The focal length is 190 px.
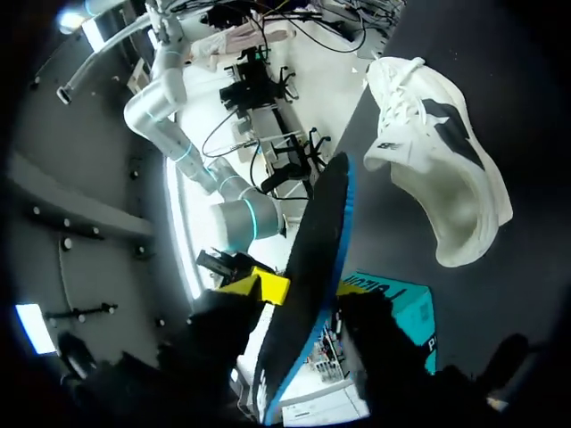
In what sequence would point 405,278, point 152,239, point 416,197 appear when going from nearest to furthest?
point 416,197, point 405,278, point 152,239

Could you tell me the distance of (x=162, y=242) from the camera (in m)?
2.78

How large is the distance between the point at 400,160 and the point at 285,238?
302.6cm

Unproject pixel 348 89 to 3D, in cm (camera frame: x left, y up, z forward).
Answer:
(-53.0, 107.4, 136.7)

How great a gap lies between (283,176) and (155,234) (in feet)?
8.45

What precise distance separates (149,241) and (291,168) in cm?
284.7

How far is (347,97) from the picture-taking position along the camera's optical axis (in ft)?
4.73

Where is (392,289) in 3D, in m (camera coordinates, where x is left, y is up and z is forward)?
(-0.244, -0.188, 0.368)

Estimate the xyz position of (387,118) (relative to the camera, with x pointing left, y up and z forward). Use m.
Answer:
(-0.116, 0.108, 0.180)

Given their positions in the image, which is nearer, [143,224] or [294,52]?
[294,52]

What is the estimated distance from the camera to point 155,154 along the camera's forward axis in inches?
121.04

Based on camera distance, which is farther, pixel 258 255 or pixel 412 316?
pixel 258 255

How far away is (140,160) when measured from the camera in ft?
9.58

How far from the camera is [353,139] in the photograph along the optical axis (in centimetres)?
42.2

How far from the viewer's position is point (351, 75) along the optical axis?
4.007 ft

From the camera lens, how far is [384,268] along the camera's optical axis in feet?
1.47

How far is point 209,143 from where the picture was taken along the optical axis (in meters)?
3.39

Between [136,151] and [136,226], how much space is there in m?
1.82

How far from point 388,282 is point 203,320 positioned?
48.5 cm

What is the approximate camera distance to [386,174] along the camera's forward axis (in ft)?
1.14

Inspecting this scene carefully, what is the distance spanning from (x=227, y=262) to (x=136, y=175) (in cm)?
399.4

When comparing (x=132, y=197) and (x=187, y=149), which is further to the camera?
(x=132, y=197)

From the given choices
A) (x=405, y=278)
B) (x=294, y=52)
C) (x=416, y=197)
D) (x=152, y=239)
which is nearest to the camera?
(x=416, y=197)
